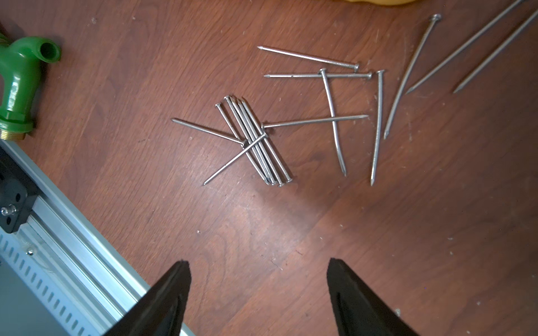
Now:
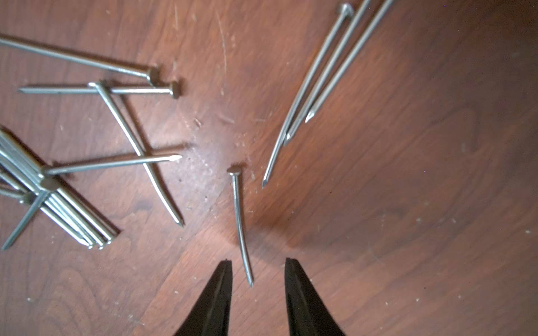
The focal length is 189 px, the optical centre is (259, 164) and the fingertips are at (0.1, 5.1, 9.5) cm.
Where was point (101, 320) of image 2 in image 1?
[247, 259]
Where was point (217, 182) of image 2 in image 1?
[379, 142]
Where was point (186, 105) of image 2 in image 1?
[370, 87]
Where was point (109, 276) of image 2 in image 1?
[270, 216]
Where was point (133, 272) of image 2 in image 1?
[290, 214]
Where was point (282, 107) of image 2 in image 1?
[441, 88]
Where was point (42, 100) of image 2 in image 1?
[275, 82]
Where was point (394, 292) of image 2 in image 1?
out of view
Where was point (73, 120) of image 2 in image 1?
[289, 95]
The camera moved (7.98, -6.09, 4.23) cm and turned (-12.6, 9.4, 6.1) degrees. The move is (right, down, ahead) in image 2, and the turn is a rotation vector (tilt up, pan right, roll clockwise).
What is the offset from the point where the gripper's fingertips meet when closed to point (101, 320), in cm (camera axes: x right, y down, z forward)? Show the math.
In image 1: (247, 259)
Lens distortion: small
Without the rotation = (247, 259) rotated by (12.6, -9.4, -6.1) degrees = (225, 215)
Parallax in x = 225 - 101 = 124 px
Pixels from centre = 225 - 259 = -34 px
Depth = (focal length * move right - pixels from centre * move ahead) / parallax = (189 * 7.98 - (-34) * 4.23) / 124 = (1508.22 - (-143.82)) / 124 = 1652.04 / 124 = 13.3 cm
Right of the camera ~ -11.2 cm
Down from the camera ~ 10.3 cm
Offset = (right, down, depth) - fingertips = (-11.2, 10.3, 13.3) - (0.1, 5.1, 9.5) = (-11.3, 5.2, 3.8) cm
Between the fingers? no
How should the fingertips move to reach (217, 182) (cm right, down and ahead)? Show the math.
In image 1: (379, 142)
Lens distortion: small
Without the rotation = (379, 142) rotated by (12.6, -9.4, -6.1) degrees = (339, 91)
Parallax in x = 339 - 217 = 122 px
Pixels from centre = 339 - 259 = 80 px
Depth = (focal length * move right - pixels from centre * move ahead) / parallax = (189 * 7.98 - 80 * 4.23) / 122 = (1508.22 - 338.4) / 122 = 1169.82 / 122 = 9.6 cm
Right of the camera = (x - centre x) * depth / focal length = (217 - 259) * 9.6 / 189 = -2.1 cm
Down from the camera = (y - centre y) * depth / focal length = (182 - 164) * 9.6 / 189 = 0.9 cm
Offset = (right, down, depth) - fingertips = (-2.1, 0.9, 9.6) - (0.1, 5.1, 9.5) = (-2.2, -4.2, 0.1) cm
Between the fingers? no
